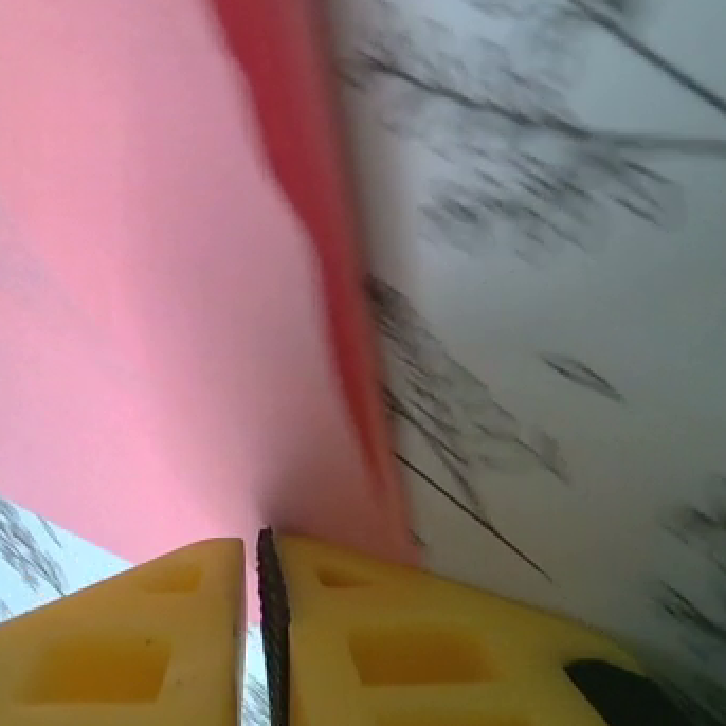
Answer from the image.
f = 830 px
In the end effector's frame, what displacement reaches the paper at (79, 236)?
(a) 21 mm to the right, 33 mm up, 19 mm forward
(b) 21 mm to the left, 33 mm up, 19 mm forward
(c) 21 mm to the right, 33 mm down, 19 mm forward
(d) 21 mm to the left, 33 mm down, 19 mm forward
b
